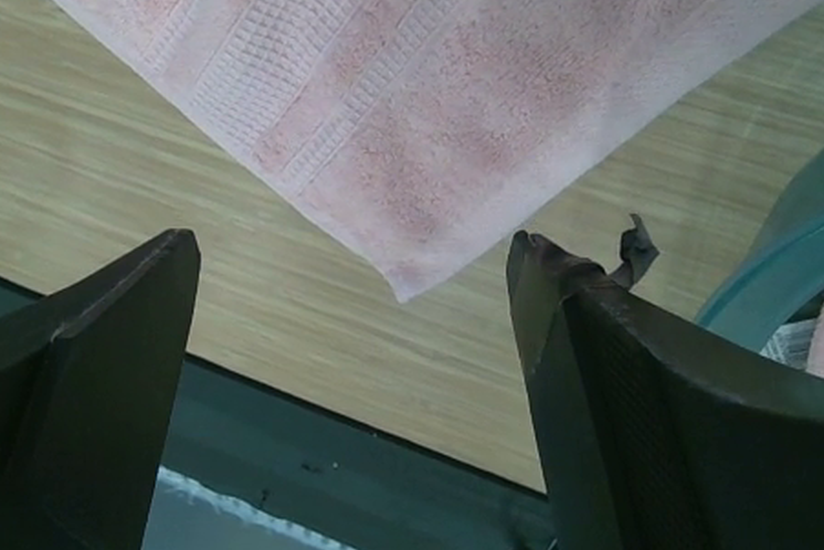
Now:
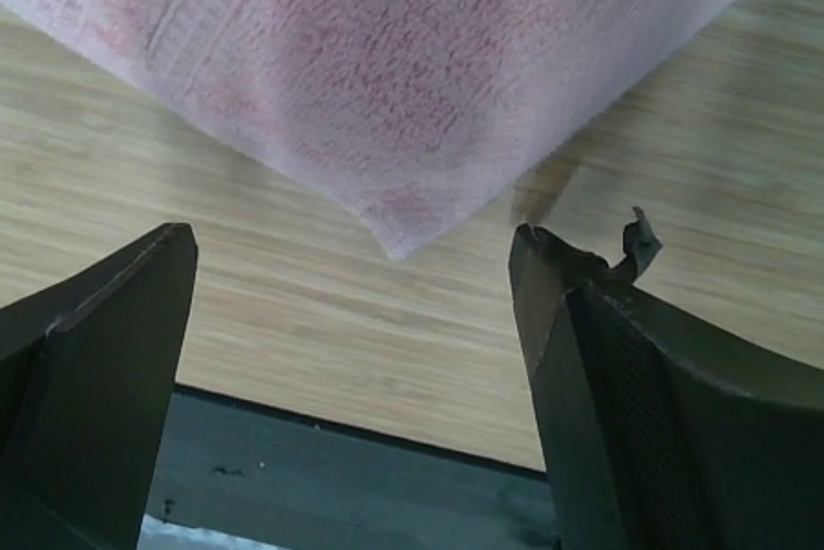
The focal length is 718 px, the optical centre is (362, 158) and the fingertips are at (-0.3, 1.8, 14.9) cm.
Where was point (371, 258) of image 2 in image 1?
[405, 308]
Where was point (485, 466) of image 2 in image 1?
[491, 480]
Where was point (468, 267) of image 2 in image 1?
[473, 323]
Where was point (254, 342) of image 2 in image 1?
[339, 365]
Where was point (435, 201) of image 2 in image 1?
[425, 270]
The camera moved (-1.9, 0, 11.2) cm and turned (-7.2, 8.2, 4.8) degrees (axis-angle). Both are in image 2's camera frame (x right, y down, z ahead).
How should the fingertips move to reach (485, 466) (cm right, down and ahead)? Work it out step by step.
In image 1: (491, 480)
Lens distortion: small
Without the rotation = (491, 480) rotated by (7.2, -8.2, -4.8) degrees = (405, 366)
Disparity in y = 366 - 466 = -100 px
Pixels from centre = 366 - 158 = 208 px
Depth = (focal length · move down - pixels from centre · move ahead) / disparity = (718 · 0 - 208 · 11.2) / (-100) = (0 - 2329.6) / (-100) = -2329.6 / (-100) = 23.3 cm
Right of the camera = (x - centre x) · depth / focal length = (485 - 362) · 23.3 / 718 = 4.0 cm
Down from the camera = (y - centre y) · depth / focal length = (466 - 158) · 23.3 / 718 = 10.0 cm
Offset = (right, down, depth) - fingertips = (4.0, 10.0, 23.3) - (-0.3, 1.8, 14.9) = (4.3, 8.2, 8.4) cm
Between the fingers? no
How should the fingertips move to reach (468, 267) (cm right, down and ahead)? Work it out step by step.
In image 1: (473, 323)
Lens distortion: small
Without the rotation = (473, 323) rotated by (7.2, -8.2, -4.8) degrees = (377, 223)
Disparity in x = 377 - 468 = -91 px
Pixels from centre = 377 - 362 = 15 px
Depth = (focal length · move right - pixels from centre · move ahead) / disparity = (718 · (-1.9) - 15 · 11.2) / (-91) = (-1364.2 - 168) / (-91) = -1532.2 / (-91) = 16.8 cm
Right of the camera = (x - centre x) · depth / focal length = (468 - 362) · 16.8 / 718 = 2.5 cm
Down from the camera = (y - centre y) · depth / focal length = (267 - 158) · 16.8 / 718 = 2.6 cm
Offset = (right, down, depth) - fingertips = (2.5, 2.6, 16.8) - (-0.3, 1.8, 14.9) = (2.8, 0.8, 1.9) cm
Between the fingers? no
